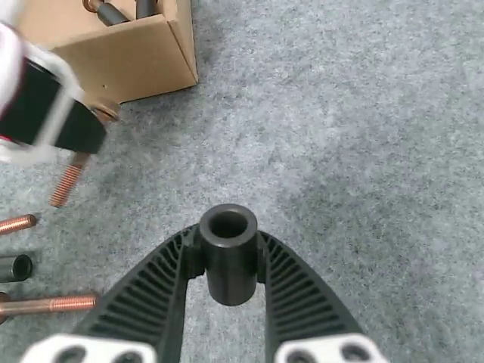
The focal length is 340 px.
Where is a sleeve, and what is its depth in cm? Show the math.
Location: (13, 266)
Edges: (15, 255), (17, 282)
Size in pixels = √((17 − 15)² + (282 − 255)²) = 27 px
Actual size ≈ 1.7 cm
Distance = focal length × actual size ÷ size in pixels = 340 × 1.7 ÷ 27 = 21.4 cm
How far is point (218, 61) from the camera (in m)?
0.284
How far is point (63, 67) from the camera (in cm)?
15.3
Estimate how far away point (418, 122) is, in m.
0.238
